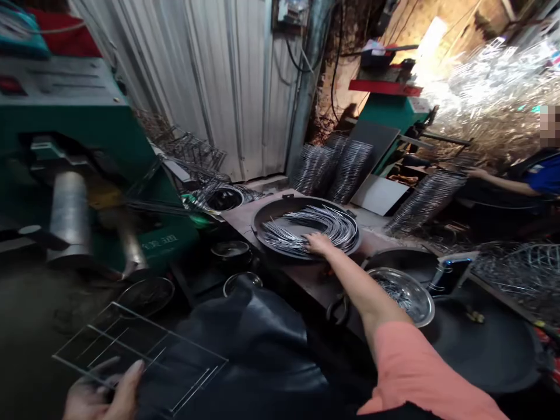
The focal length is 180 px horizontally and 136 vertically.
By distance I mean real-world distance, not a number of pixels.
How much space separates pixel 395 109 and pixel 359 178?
0.636 m

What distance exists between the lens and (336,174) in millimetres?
1574

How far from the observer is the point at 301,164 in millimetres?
1392

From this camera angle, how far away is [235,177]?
5.216 ft

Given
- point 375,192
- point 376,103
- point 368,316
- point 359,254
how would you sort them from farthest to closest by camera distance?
point 375,192
point 376,103
point 359,254
point 368,316

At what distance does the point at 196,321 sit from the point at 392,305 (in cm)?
49.9

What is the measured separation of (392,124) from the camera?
1.255 metres

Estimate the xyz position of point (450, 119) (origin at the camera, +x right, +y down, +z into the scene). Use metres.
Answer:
(2.203, -1.547, 2.294)

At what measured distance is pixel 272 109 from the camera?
4.220 feet

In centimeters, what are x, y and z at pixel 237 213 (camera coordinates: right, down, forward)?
(-18.8, 2.3, 83.6)

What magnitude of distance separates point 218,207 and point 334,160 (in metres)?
1.071

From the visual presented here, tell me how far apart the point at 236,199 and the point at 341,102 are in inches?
66.65

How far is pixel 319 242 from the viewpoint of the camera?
49.2 centimetres

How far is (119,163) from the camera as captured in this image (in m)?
0.503

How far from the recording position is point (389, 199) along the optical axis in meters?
1.581

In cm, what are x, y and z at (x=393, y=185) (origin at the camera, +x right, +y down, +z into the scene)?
(96.9, -27.7, 152.0)

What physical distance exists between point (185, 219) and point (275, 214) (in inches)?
15.33

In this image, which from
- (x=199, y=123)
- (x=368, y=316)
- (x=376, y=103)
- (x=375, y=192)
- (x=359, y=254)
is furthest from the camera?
(x=375, y=192)

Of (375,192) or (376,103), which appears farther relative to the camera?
(375,192)

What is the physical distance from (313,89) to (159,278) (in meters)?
1.747

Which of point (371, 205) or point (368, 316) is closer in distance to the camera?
point (368, 316)

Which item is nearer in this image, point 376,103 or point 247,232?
point 247,232

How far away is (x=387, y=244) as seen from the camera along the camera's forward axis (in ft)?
2.258
